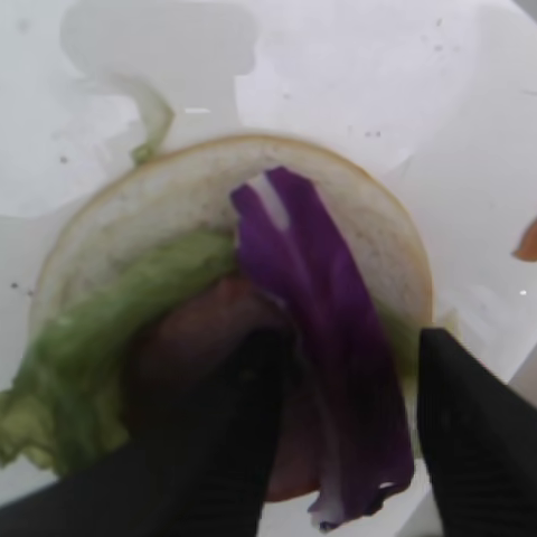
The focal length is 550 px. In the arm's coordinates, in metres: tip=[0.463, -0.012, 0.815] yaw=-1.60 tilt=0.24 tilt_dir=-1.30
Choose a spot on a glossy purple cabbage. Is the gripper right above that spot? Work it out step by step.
Glossy purple cabbage: pixel (321, 370)
Spot straight below the gripper: (350, 369)
Offset right in the image: about -0.008 m
Offset up in the image: about 0.006 m
Image right, in the arm's axes = (cos(yaw), sin(yaw)) = (cos(-1.60), sin(-1.60)) = (-0.029, -1.000)
Image up, in the arm's axes = (-sin(yaw), cos(yaw)) = (1.000, -0.029)
Move = offset right * image right + offset up * image up = -0.008 * (-0.029, -1.000) + 0.006 * (1.000, -0.029) = (0.006, 0.008) m
Target = tip + move = (0.463, -0.012) + (0.006, 0.008) = (0.469, -0.004) m
Length of the move = sqrt(0.006^2 + 0.008^2) = 0.010 m
Lined up (within 0.02 m)? 0.010 < 0.02, so yes
